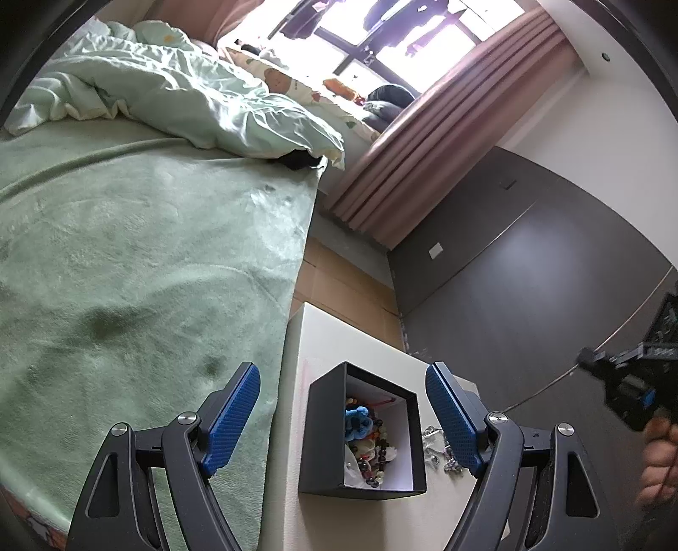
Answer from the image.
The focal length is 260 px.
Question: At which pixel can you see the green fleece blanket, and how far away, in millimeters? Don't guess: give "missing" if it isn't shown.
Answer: <148, 276>, 202 millimeters

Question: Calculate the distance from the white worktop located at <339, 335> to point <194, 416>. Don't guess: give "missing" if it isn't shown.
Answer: 272 millimeters

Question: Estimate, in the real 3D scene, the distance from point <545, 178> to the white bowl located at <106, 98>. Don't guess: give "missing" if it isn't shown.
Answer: missing

